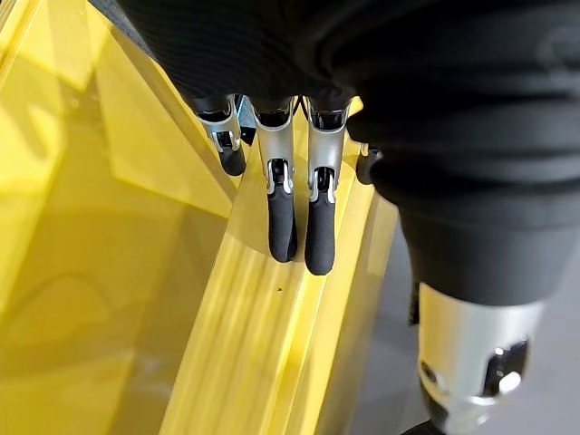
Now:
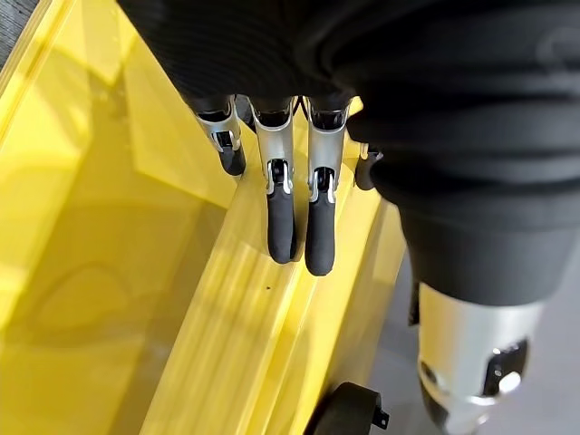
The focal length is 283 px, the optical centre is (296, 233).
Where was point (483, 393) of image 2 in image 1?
on the gripper
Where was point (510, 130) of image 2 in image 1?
on the gripper
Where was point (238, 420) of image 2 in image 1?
out of view
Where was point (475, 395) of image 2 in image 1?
on the gripper
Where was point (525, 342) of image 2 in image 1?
on the gripper
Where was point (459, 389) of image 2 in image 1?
on the gripper
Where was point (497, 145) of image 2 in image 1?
on the gripper
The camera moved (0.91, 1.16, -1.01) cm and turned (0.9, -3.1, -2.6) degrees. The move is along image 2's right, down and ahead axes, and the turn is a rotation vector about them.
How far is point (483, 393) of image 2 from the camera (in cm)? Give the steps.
Match in image 1: it moves with the camera, so can't triangulate
Estimated depth ≈ 7.1 cm
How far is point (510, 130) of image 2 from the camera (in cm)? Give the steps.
Match in image 1: it moves with the camera, so can't triangulate
Estimated depth ≈ 4.5 cm
